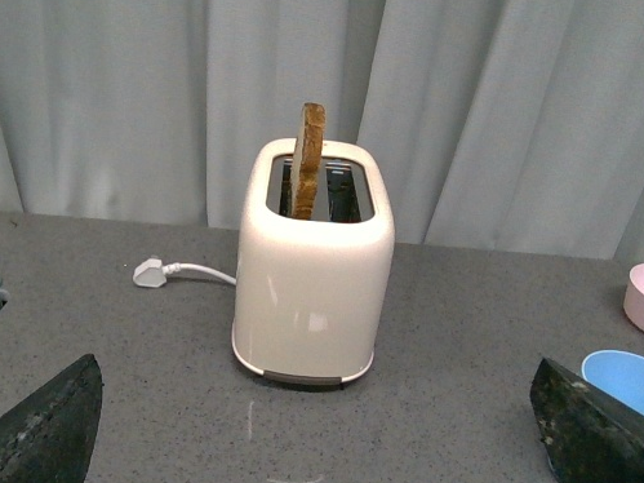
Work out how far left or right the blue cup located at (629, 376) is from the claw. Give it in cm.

27.8 cm to the right

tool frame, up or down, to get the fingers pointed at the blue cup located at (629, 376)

down

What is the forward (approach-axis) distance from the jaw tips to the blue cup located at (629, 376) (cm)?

23.3 cm

